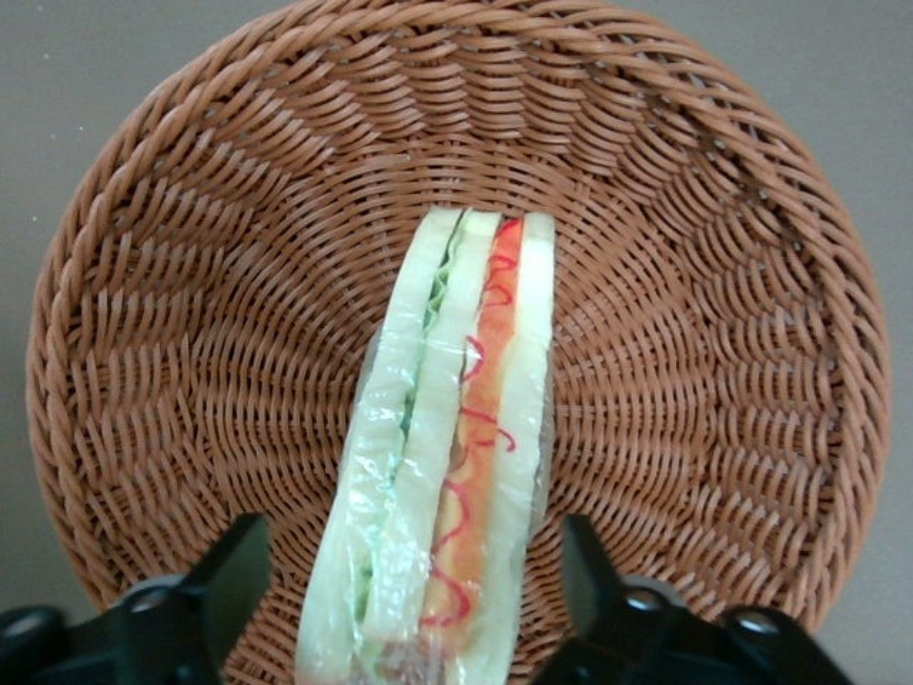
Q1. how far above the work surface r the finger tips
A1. roughly 8.3 centimeters

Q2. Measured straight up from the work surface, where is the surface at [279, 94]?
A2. roughly 4.4 centimeters

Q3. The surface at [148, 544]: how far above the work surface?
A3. roughly 3.7 centimeters

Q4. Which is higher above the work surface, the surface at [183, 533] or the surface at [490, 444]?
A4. the surface at [490, 444]

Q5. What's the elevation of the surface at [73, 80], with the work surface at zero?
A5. roughly 0.0 centimeters

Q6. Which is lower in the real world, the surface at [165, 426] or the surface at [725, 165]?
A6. the surface at [165, 426]

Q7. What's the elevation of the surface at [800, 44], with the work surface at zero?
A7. roughly 0.0 centimeters

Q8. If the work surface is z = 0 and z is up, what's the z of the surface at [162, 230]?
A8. roughly 3.6 centimeters

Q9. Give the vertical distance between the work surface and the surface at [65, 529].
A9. roughly 5.1 centimeters

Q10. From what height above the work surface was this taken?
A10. roughly 23.5 centimeters

